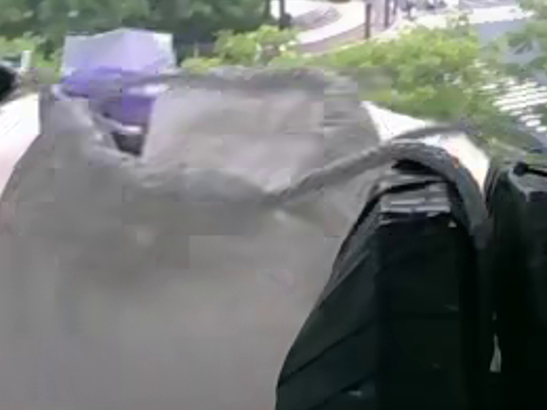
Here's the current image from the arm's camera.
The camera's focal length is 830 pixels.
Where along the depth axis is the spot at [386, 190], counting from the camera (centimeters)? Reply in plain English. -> From the lens, the spot at [386, 190] is about 8.3 cm away.
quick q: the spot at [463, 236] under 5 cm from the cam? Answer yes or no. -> no
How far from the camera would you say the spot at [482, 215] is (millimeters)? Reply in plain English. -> In camera coordinates, the spot at [482, 215] has a depth of 80 mm.
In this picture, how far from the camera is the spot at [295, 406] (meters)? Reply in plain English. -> The spot at [295, 406] sits 0.066 m from the camera.
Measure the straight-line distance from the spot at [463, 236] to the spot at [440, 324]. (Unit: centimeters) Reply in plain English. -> Measured point to point, the spot at [463, 236] and the spot at [440, 324] are 1.2 cm apart.
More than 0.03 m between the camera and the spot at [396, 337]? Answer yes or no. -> yes
